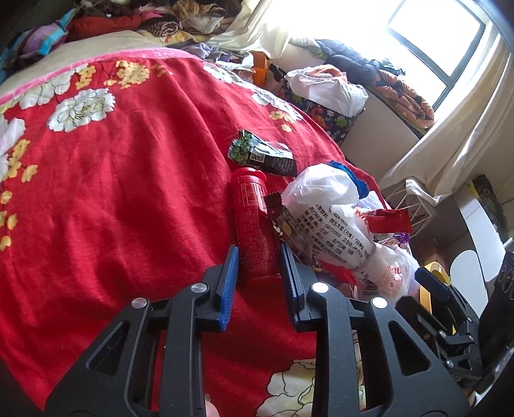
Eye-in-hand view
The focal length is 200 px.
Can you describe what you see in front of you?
I see a red floral bed cover with a bottle, a dark packet and a pile of plastic bags and wrappers on it, my black gripper in front, and heaps of cloth in the background.

Hey, which is nearer the camera, the dark green snack packet at (261,154) or the red bottle at (253,224)? Answer in JSON.
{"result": "red bottle"}

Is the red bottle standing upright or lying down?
The red bottle is lying down on the bed cover.

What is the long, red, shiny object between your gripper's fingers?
It is a red bottle with a red cap.

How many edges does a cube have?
A cube has twelve edges.

